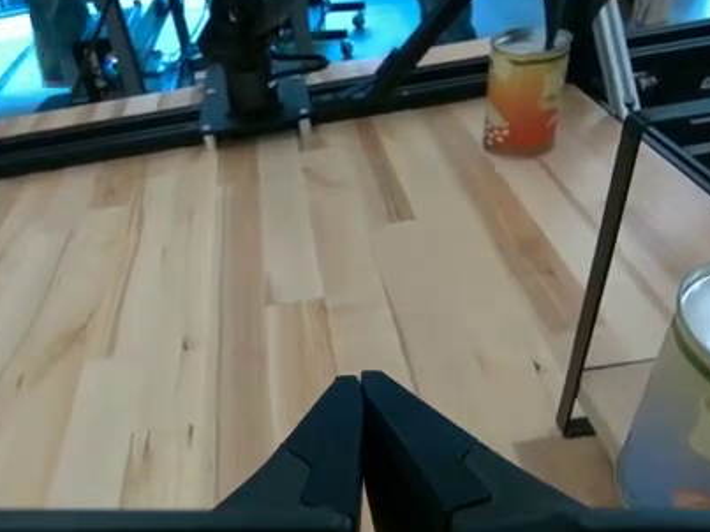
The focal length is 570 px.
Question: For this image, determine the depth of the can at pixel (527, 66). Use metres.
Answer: 0.477 metres

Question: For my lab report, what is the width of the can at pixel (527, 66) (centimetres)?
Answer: 6.1 centimetres

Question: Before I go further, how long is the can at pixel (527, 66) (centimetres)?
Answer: 10.6 centimetres

